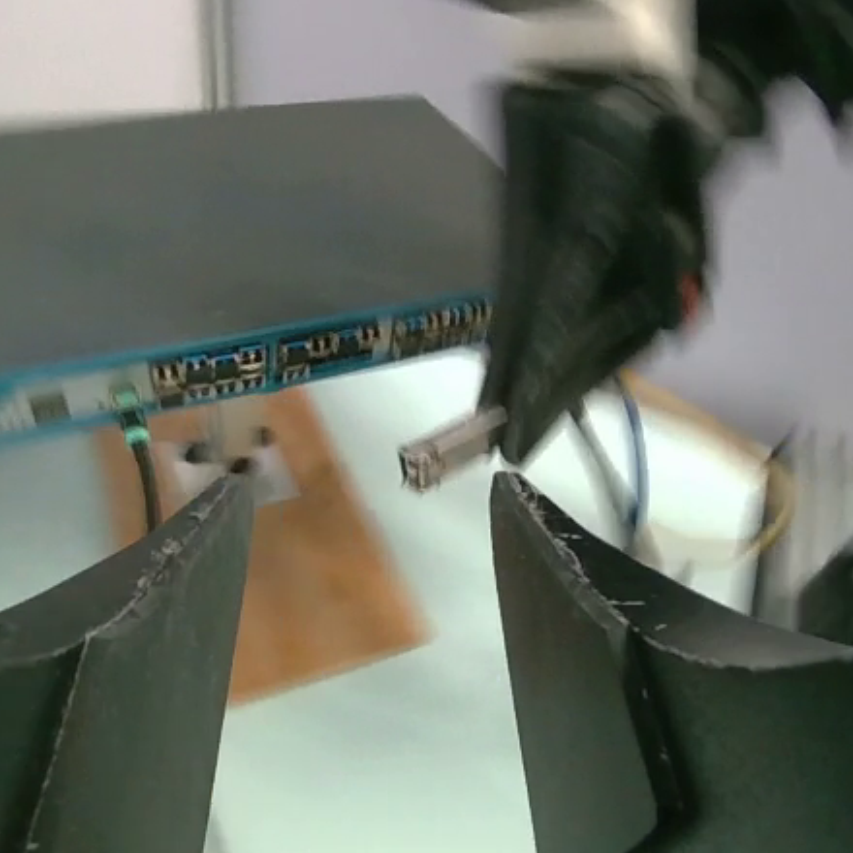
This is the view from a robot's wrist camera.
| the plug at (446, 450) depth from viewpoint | 9.8 in |
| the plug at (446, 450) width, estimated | 0.6 in |
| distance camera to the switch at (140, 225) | 18.1 in |
